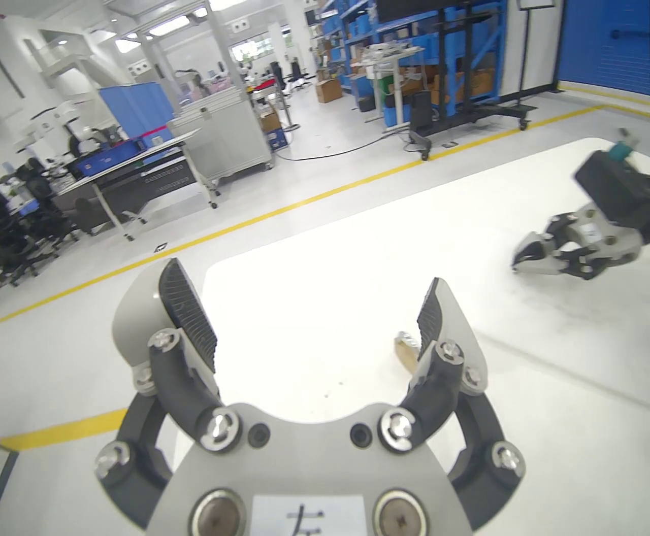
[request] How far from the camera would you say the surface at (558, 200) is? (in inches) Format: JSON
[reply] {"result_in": 16.1}
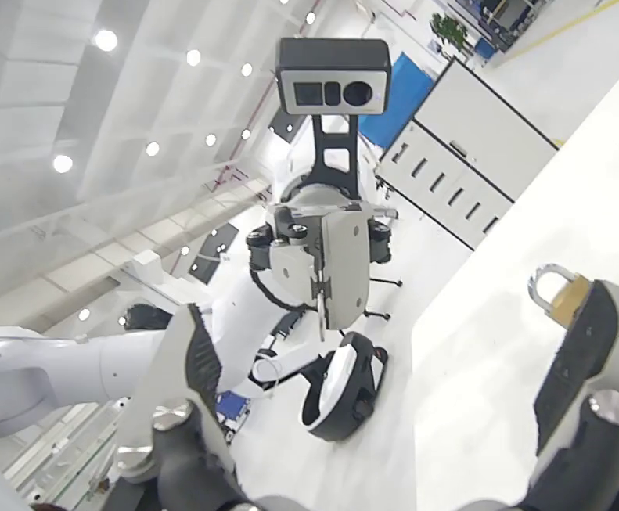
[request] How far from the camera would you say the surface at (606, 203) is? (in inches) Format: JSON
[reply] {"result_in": 13.0}
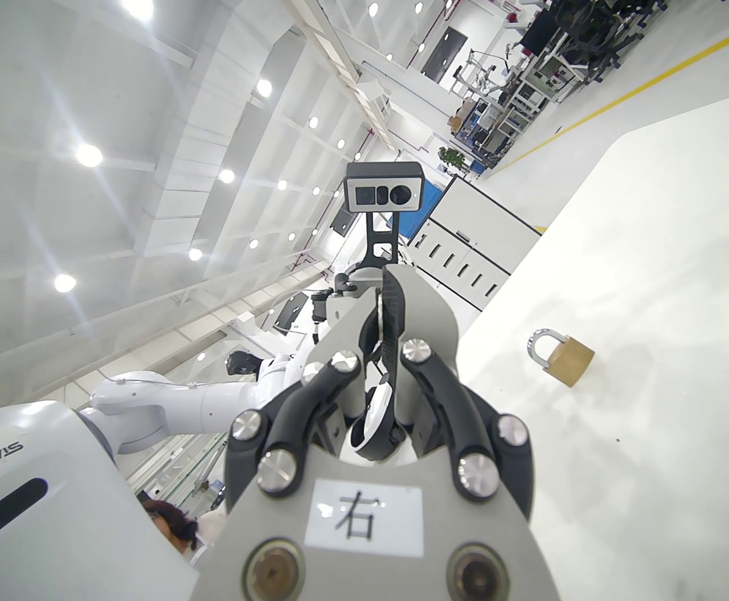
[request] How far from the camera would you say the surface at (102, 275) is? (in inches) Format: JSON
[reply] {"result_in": 120.4}
